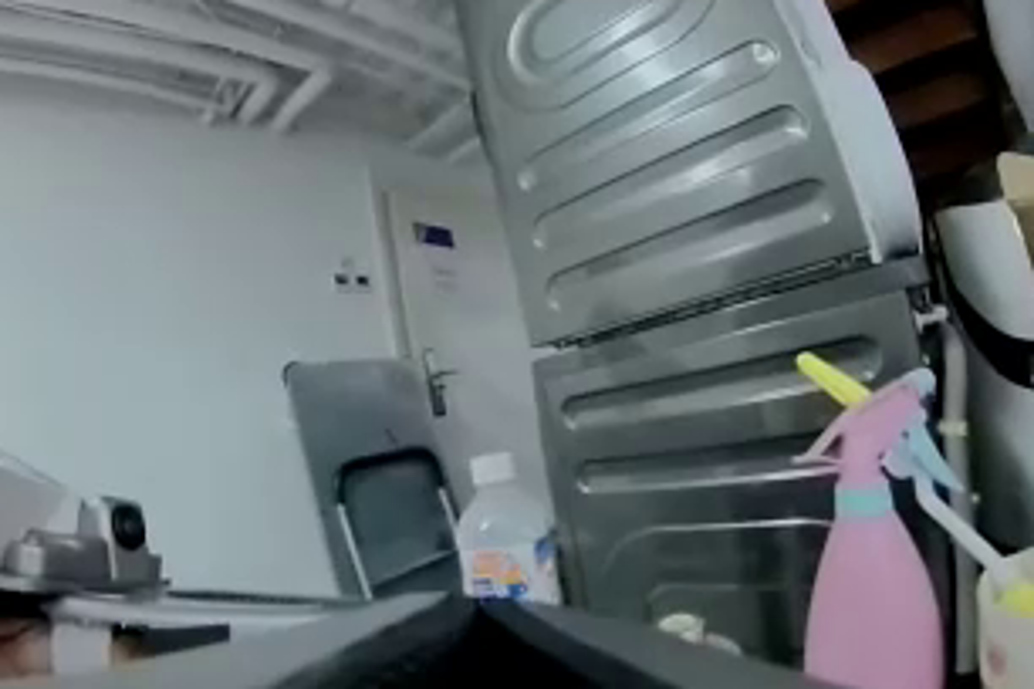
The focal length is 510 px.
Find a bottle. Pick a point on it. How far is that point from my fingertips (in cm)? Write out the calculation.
Where the fingertips would meet: at (449, 586), depth ≈ 10.7 cm
Bottle: at (508, 528), depth ≈ 34.0 cm
Ahead = object depth - fingertip depth = 34.0 - 10.7 = 23.3 cm
Right of the fingertips ≈ 2.6 cm
Down from the fingertips ≈ 7.2 cm
Distance = sqrt(ahead^2 + right^2 + down^2) = sqrt(23.3^2 + 2.6^2 + 7.2^2) = 24.5 cm
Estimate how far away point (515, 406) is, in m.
2.840
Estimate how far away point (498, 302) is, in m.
2.965
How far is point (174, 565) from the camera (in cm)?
146.9
